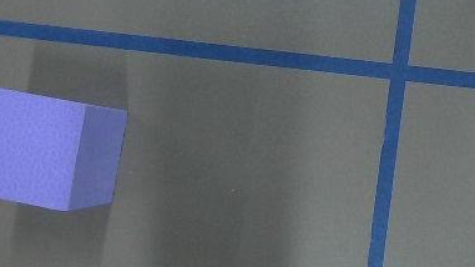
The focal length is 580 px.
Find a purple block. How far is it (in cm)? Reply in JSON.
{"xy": [45, 152], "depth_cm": 31.8}
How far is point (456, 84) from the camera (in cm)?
36.7
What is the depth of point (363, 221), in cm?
37.1
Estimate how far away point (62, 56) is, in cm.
37.8
